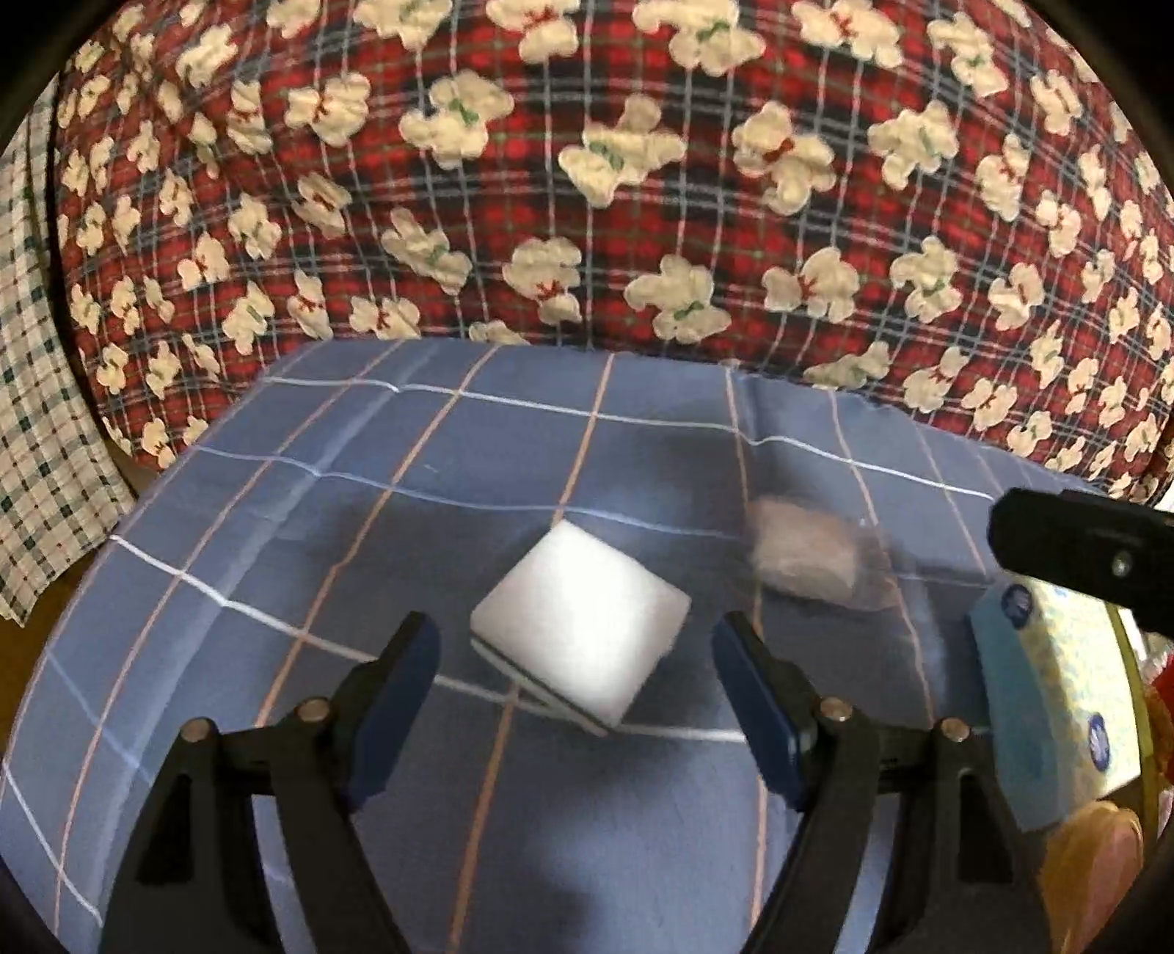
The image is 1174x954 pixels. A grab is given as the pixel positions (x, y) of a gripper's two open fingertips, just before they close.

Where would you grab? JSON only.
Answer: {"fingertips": [[720, 539], [865, 582]]}

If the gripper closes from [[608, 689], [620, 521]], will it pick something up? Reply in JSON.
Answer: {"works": false, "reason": "finger_hits_object"}

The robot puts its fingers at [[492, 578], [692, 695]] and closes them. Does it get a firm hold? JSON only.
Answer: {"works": true}

